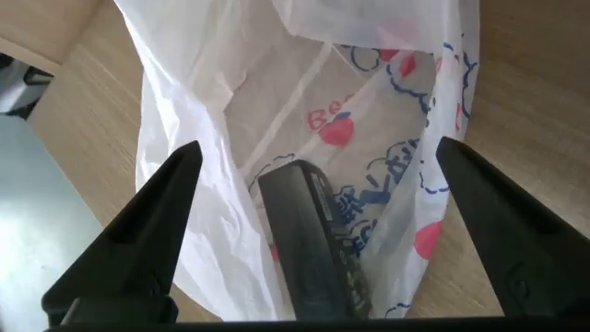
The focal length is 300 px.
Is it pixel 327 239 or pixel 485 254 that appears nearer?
pixel 485 254

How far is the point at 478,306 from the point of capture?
0.582 feet

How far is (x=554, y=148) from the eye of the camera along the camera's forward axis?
18.2cm

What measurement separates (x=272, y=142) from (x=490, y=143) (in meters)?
0.16

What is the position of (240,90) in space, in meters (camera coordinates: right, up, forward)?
(-0.048, 0.066, 0.267)

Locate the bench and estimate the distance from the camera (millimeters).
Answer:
[544,92], 191 millimeters

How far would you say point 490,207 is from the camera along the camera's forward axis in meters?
0.09

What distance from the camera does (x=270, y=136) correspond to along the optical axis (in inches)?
9.99

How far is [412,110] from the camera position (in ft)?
0.70

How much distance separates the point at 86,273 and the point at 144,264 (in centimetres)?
1.2

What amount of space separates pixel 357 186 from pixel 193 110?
0.420 feet

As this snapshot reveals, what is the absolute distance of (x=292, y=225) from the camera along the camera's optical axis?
185 mm

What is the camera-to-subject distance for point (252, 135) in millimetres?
258

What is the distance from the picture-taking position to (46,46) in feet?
1.33

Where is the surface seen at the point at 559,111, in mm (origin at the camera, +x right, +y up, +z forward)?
(164, 33, 186)

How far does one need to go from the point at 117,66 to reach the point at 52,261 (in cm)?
150.4

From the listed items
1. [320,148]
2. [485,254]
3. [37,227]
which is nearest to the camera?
[485,254]

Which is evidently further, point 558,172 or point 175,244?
point 558,172
